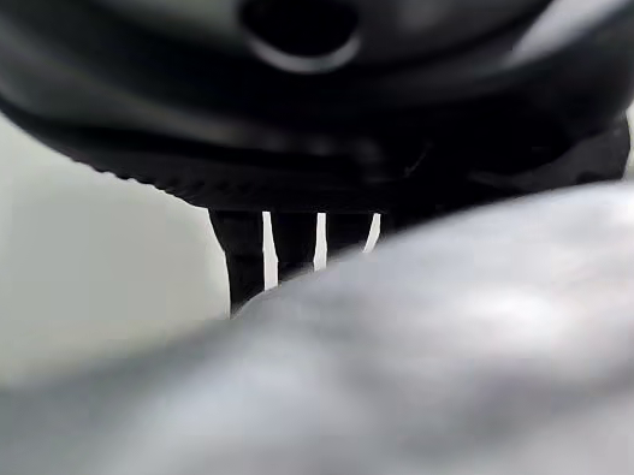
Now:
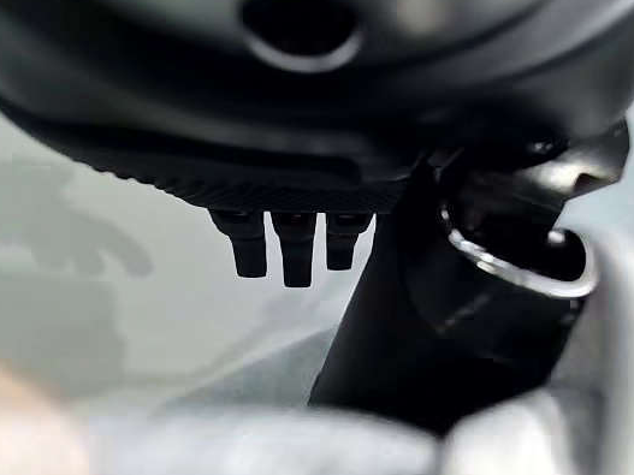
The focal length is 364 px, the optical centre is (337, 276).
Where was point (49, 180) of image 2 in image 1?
hidden
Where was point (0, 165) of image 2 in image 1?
hidden
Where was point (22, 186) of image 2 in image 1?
hidden
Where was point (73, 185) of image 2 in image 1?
hidden
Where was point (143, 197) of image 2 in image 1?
hidden
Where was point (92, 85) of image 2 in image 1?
on the gripper
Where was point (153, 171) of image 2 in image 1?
on the gripper
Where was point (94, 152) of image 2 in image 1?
on the gripper
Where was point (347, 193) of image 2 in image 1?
on the gripper
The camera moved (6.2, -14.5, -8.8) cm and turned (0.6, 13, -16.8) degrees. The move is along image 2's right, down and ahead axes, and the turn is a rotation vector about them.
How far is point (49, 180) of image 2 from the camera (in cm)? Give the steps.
Match in image 1: hidden, so can't triangulate
Depth by eye ≈ 30.2 cm
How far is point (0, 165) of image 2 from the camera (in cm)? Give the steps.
Match in image 1: hidden, so can't triangulate
Depth by eye ≈ 28.4 cm
